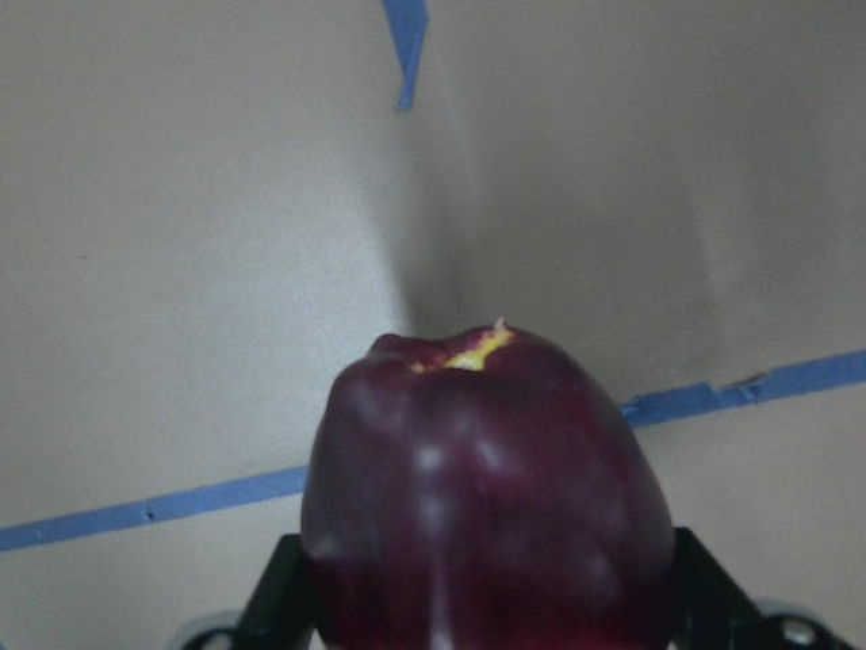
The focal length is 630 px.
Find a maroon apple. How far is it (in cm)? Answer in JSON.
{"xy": [485, 508], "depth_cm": 12.3}
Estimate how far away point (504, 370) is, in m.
0.141
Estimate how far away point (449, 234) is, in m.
0.172
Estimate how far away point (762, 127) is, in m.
0.152
